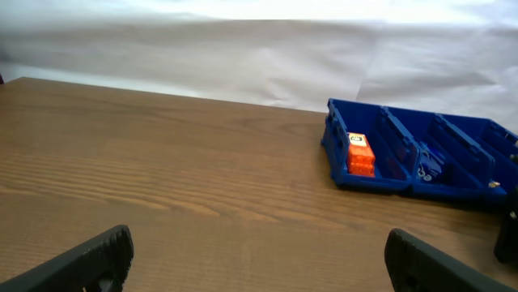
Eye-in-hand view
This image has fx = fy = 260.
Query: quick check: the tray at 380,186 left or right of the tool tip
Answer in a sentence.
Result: Aligning the TCP with the tray at 380,186 requires a shift to the right.
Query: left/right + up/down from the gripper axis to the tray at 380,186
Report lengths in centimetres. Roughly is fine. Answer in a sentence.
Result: Aligning the claw with the tray at 380,186 in the end effector's frame takes 16 centimetres to the right and 14 centimetres down.
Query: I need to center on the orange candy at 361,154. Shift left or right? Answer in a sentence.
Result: Aligning the TCP with the orange candy at 361,154 requires a shift to the right.
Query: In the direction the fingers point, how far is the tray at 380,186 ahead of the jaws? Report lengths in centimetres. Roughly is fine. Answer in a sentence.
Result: To be level with the tray at 380,186, the gripper must still advance 25 centimetres.
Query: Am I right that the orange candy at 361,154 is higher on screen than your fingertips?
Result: Yes.
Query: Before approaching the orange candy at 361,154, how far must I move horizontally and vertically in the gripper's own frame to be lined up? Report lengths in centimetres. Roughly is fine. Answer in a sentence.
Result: Aligning the claw with the orange candy at 361,154 in the tool frame takes 14 centimetres to the right and 11 centimetres down.
